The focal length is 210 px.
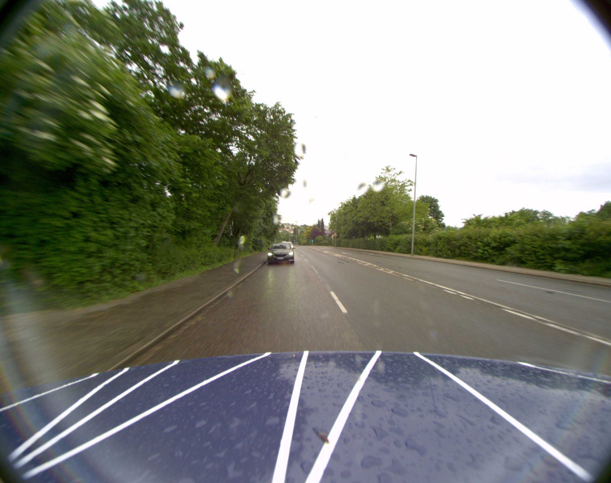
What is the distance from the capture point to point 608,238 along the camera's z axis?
29.8 feet

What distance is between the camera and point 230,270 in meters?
11.5

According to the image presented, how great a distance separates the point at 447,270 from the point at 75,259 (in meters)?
15.3

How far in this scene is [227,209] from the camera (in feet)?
37.7

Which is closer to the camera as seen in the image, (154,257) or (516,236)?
(154,257)

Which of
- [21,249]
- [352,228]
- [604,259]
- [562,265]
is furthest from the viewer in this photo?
[352,228]

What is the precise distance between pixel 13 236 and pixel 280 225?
3909cm

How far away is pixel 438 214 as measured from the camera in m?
52.5

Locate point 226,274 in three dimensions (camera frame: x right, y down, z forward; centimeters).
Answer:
(-388, 146, 1035)

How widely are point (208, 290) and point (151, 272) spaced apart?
169 centimetres

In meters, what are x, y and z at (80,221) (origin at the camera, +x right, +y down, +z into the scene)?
(-4.36, -0.43, 4.12)

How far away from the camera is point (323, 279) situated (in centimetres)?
935

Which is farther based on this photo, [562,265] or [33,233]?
[562,265]

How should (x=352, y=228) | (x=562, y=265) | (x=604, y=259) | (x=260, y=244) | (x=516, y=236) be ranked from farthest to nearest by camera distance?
(x=352, y=228) > (x=260, y=244) > (x=516, y=236) > (x=562, y=265) > (x=604, y=259)

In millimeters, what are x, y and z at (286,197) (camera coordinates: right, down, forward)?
(-1609, -3759, 17600)

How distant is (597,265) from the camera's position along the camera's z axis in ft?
31.0

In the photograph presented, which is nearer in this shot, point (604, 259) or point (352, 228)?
point (604, 259)

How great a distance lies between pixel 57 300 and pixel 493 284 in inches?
494

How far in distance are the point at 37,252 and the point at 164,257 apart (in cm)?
355

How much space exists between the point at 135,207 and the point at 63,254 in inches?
63.4

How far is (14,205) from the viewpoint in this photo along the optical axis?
3.51 meters

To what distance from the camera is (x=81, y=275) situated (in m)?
4.31

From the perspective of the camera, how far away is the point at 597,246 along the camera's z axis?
9.50 m
